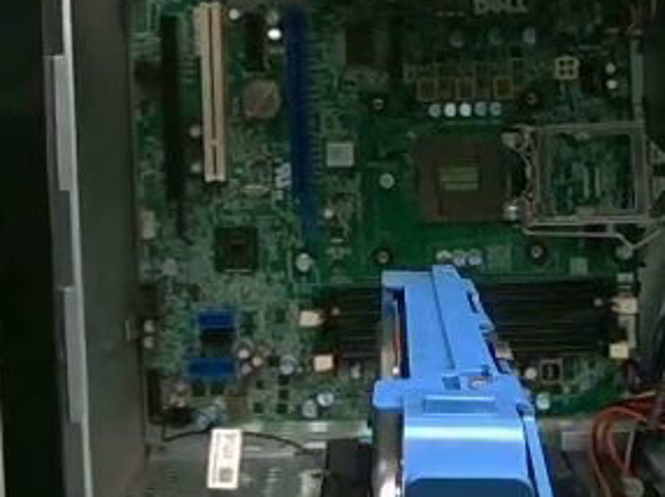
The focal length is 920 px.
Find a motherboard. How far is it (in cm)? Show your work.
Pixel: (373, 105)
Edges: (138, 182), (649, 168)
Span in the image = √((649 − 138)² + (182 − 168)²) = 511 px
Physical span ≈ 24.5 cm
Distance = focal length × physical span ÷ span in the image = 920 × 24.5 ÷ 511 = 44.1 cm
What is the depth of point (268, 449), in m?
0.451
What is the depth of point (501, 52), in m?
0.449
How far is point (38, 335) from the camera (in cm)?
29.6
